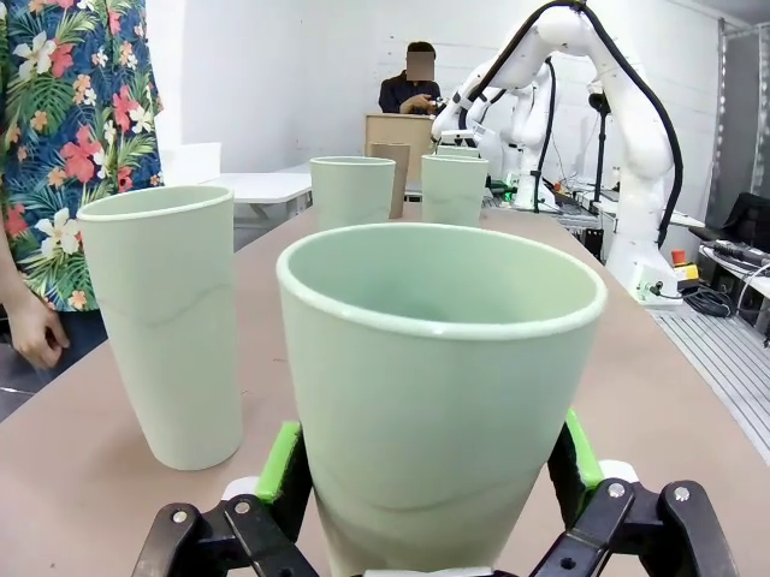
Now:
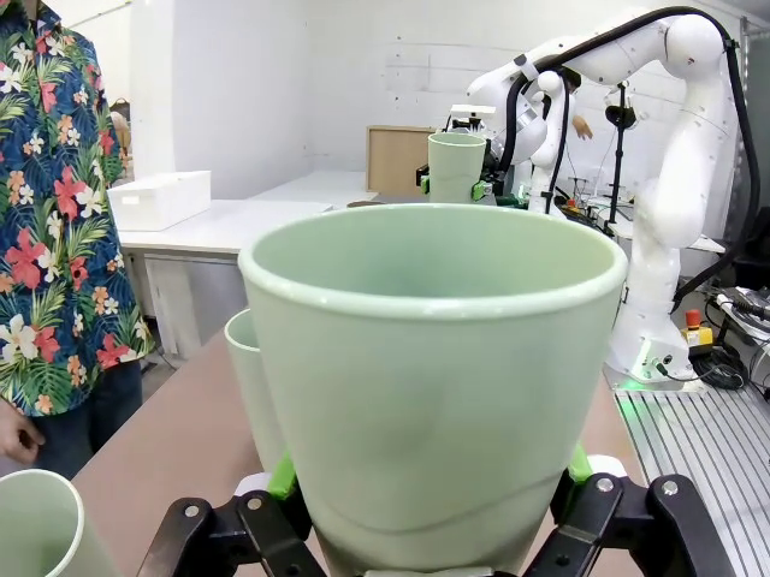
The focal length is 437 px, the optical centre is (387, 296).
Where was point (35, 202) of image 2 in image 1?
[96, 106]
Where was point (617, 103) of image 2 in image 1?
[600, 91]
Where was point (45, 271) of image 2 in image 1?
[98, 167]
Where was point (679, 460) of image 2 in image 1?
[680, 357]
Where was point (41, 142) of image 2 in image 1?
[105, 58]
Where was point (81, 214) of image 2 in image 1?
[132, 129]
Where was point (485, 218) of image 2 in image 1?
moved
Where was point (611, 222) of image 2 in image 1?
[596, 202]
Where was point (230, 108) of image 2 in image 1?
[233, 93]
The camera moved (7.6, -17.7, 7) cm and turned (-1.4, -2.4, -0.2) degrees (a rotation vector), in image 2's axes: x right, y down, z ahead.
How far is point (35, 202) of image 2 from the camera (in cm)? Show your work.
In image 1: (96, 106)
Lens distortion: too large to triangulate
Estimated depth ≈ 47.9 cm
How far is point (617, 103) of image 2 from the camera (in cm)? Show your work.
In image 1: (600, 91)
Lens distortion: too large to triangulate
Estimated depth ≈ 185.9 cm
